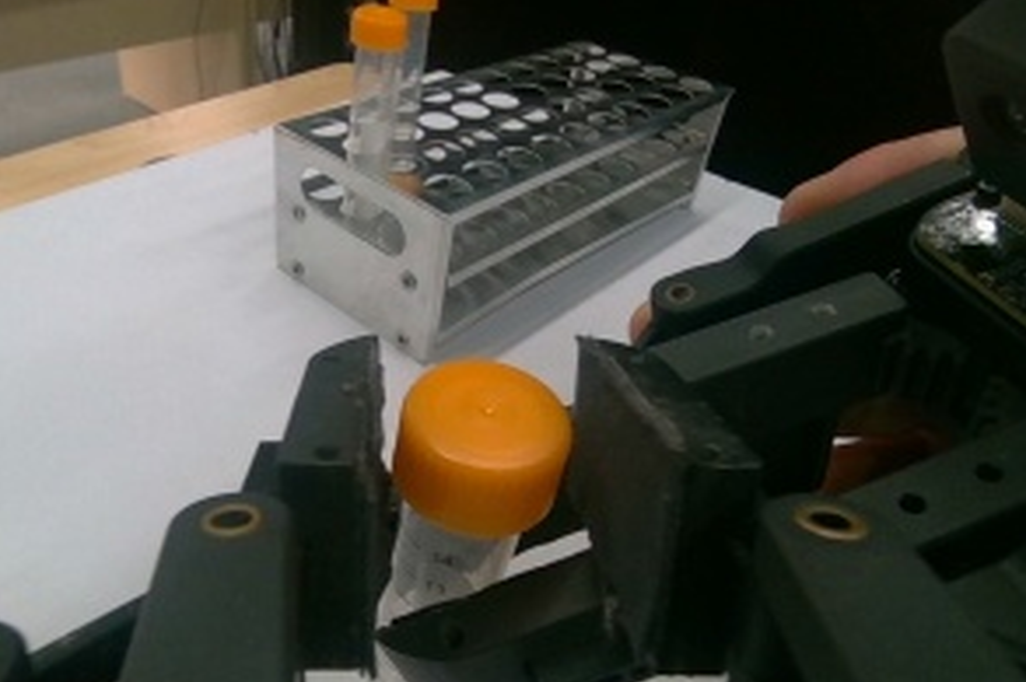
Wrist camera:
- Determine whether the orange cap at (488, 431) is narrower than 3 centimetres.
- yes
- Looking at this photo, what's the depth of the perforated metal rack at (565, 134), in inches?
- Roughly 13.7 inches from the viewpoint.
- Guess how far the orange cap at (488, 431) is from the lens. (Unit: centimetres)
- Approximately 9.2 centimetres.
